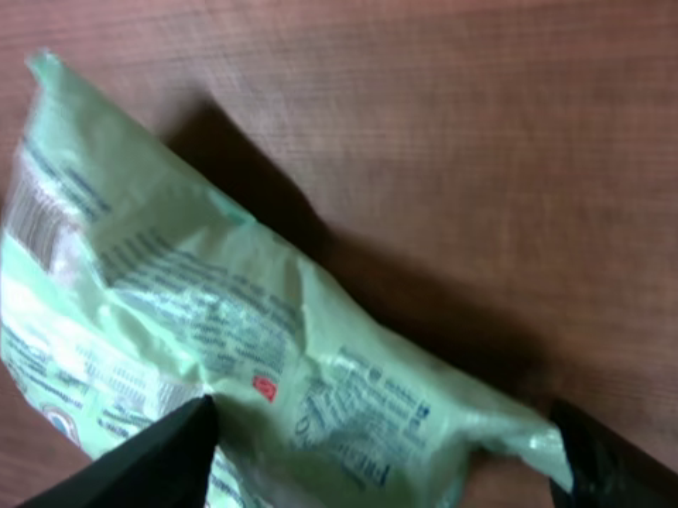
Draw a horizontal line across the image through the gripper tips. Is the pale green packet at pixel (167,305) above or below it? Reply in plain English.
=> The pale green packet at pixel (167,305) appears above the gripper tips in the image.
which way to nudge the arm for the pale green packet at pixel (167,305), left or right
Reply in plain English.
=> To reach the pale green packet at pixel (167,305), the hand has to go left.
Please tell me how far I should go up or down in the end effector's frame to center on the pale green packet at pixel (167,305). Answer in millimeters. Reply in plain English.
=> In the gripper frame, the vertical correction needed to align with the pale green packet at pixel (167,305) is 23 millimeters up.
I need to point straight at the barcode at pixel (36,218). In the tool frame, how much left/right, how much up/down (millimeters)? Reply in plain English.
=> The in-plane displacement from the gripper axis to the barcode at pixel (36,218) amounts to 75 millimeters to the left and 37 millimeters up.
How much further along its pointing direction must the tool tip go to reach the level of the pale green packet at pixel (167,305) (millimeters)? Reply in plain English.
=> To be level with the pale green packet at pixel (167,305), the gripper must still advance 7 millimeters.
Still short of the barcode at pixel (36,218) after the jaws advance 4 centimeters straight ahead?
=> nope
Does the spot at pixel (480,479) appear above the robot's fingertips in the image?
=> Nope.
